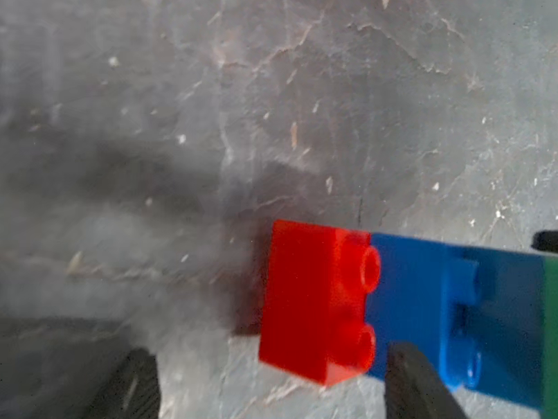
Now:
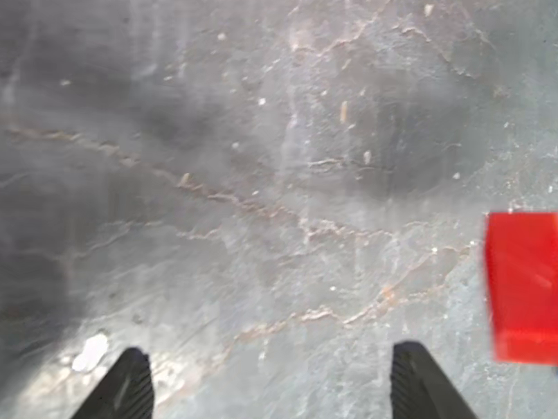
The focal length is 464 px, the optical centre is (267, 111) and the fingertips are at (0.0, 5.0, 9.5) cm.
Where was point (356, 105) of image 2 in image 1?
[309, 125]
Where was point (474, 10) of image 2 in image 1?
out of view
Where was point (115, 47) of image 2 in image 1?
out of view
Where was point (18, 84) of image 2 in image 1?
out of view
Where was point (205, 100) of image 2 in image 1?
[97, 150]
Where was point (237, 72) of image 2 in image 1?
[141, 105]
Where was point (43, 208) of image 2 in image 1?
out of view
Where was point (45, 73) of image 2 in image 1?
out of view
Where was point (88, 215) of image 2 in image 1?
out of view
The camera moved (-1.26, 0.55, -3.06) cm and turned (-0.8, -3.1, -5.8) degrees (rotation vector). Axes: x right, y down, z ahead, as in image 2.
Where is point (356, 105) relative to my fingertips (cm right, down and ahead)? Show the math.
Match in image 1: (309, 125)
Lens distortion: small
With the camera's turn undone = (309, 125) rotated by (0.8, 3.1, 5.8) degrees = (333, 124)
Disparity in x = 333 - 356 = -23 px
Pixels from centre = 333 - 267 = 66 px
Depth = (focal length × move right - pixels from centre × move ahead) / disparity = (464 × (-1.26) - 66 × (-3.06)) / (-23) = (-584.64 - (-201.96)) / (-23) = -382.68 / (-23) = 16.6 cm
Right of the camera = (x - centre x) × depth / focal length = (356 - 267) × 16.6 / 464 = 3.2 cm
Down from the camera = (y - centre y) × depth / focal length = (105 - 111) × 16.6 / 464 = -0.2 cm
From the fingertips = (right, down, depth) - fingertips = (3.2, -0.2, 16.6) - (0.0, 5.0, 9.5) = (3.2, -5.2, 7.1) cm
Between the fingers? no
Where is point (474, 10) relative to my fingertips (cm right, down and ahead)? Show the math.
Match in image 1: out of view, so can't triangulate
Depth by eye ≈ 22.2 cm
Right of the camera ≈ 9.9 cm
Down from the camera ≈ -4.5 cm
From the fingertips = (right, down, depth) - fingertips = (9.9, -4.5, 22.2) - (0.0, 5.0, 9.5) = (9.9, -9.5, 12.7) cm
Between the fingers? no
